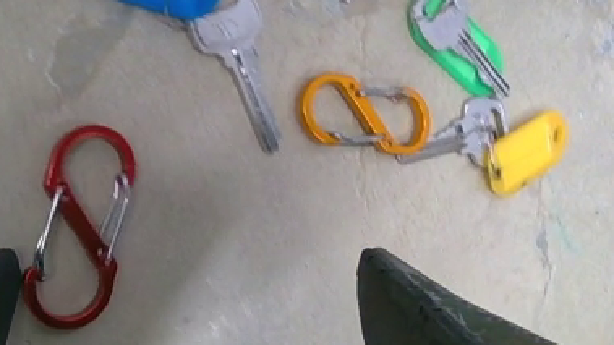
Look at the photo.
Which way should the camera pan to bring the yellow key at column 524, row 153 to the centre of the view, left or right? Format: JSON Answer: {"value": "right"}
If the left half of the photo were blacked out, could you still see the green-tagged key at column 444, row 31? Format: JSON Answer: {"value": "yes"}
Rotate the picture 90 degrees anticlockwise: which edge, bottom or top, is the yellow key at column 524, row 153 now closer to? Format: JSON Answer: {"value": "top"}
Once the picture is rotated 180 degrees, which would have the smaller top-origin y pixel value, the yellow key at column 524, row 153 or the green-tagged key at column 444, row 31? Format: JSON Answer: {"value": "the yellow key"}
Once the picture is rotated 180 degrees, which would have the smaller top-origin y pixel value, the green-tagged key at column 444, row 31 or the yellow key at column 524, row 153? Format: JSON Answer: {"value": "the yellow key"}
